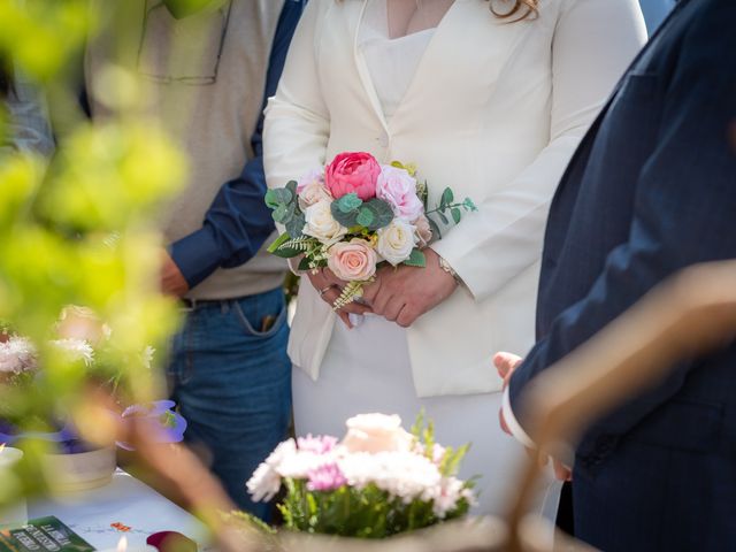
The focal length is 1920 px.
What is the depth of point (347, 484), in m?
1.748
